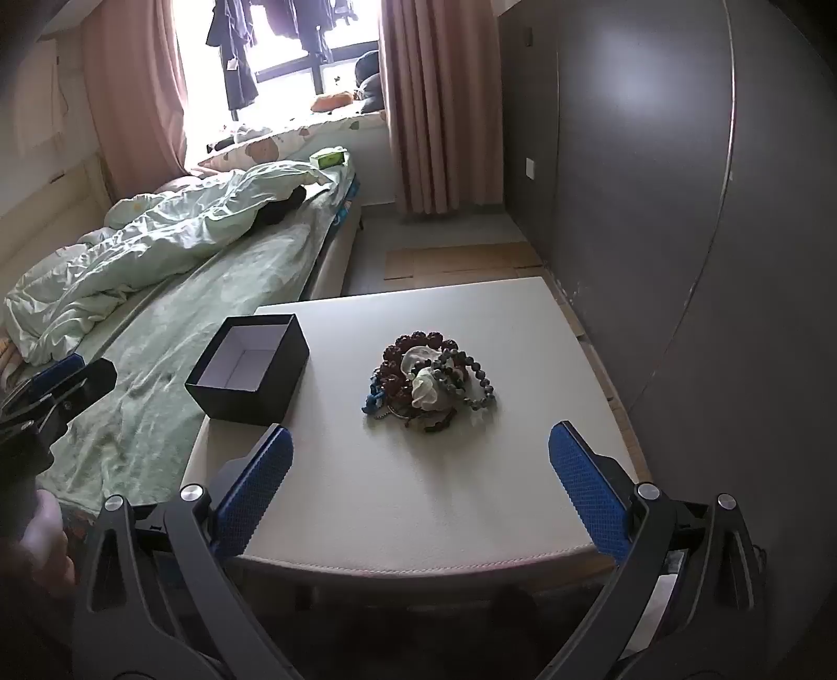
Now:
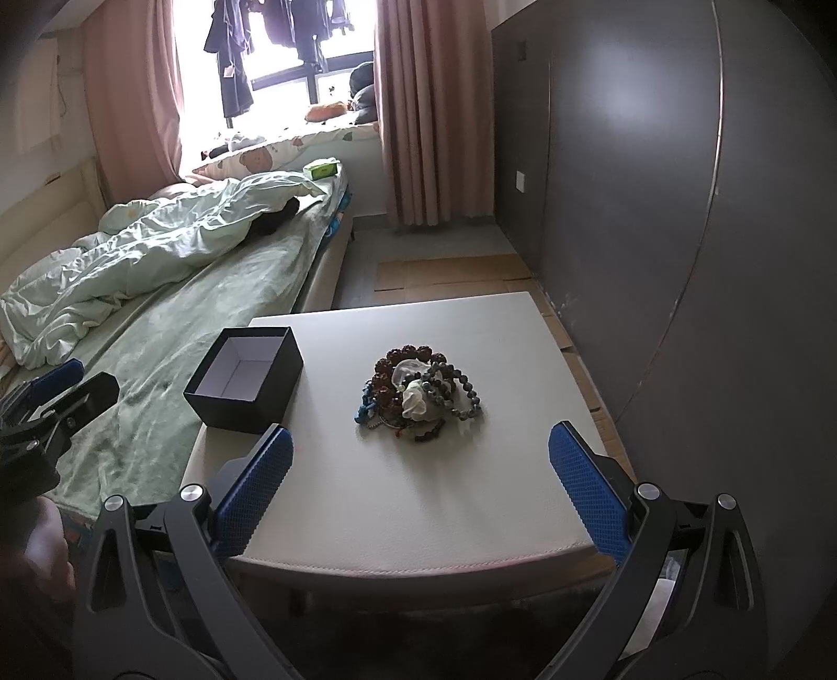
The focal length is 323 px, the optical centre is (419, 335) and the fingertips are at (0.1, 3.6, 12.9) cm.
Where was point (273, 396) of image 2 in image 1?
[277, 386]
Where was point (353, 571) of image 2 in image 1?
[359, 571]
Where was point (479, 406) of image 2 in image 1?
[492, 395]
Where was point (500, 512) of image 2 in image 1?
[513, 508]
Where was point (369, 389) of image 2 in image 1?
[377, 378]
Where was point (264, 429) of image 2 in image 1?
[265, 427]
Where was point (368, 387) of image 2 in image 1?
[376, 376]
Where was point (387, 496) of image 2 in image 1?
[395, 490]
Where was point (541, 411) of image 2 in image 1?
[555, 401]
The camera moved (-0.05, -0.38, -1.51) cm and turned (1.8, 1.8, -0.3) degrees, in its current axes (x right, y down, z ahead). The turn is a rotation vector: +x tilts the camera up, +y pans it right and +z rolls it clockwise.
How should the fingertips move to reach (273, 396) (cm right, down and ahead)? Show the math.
In image 1: (277, 386)
Lens distortion: small
With the camera's turn undone = (277, 386) rotated by (-1.8, -1.8, 0.3) degrees = (264, 396)
Disparity in x = 264 - 273 = -9 px, too small to triangulate
Depth ≈ 31.0 cm
Right of the camera ≈ -15.3 cm
Down from the camera ≈ 6.4 cm
From the fingertips = (right, down, depth) - fingertips = (-15.3, 6.4, 31.0) - (0.1, 3.6, 12.9) = (-15.4, 2.8, 18.1) cm
Between the fingers? no
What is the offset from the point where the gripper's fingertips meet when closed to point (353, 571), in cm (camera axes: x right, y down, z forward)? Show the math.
In image 1: (359, 571)
Lens distortion: too large to triangulate
Depth ≈ 19.7 cm
Right of the camera ≈ -5.1 cm
Down from the camera ≈ 18.5 cm
From the fingertips = (right, down, depth) - fingertips = (-5.1, 18.5, 19.7) - (0.1, 3.6, 12.9) = (-5.2, 14.9, 6.8) cm
Between the fingers? no
